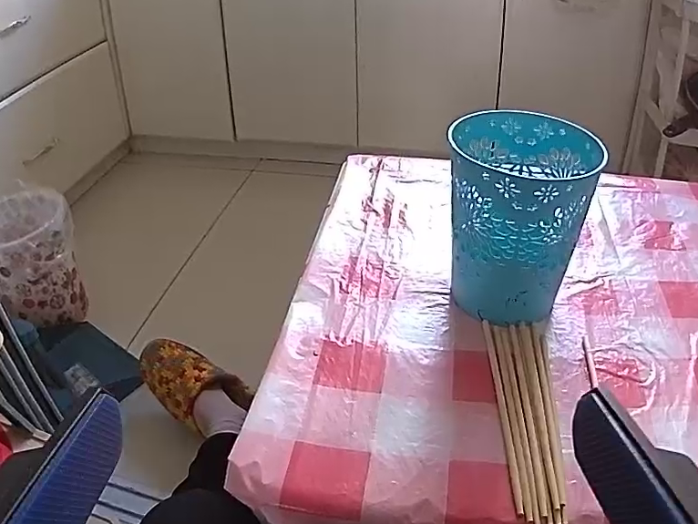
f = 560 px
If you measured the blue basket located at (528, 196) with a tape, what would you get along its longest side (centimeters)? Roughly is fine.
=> 19 cm
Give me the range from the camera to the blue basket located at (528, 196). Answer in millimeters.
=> 397 mm
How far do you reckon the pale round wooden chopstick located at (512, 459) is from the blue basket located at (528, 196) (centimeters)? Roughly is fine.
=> 19 cm
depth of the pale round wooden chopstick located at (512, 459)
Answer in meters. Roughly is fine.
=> 0.36 m
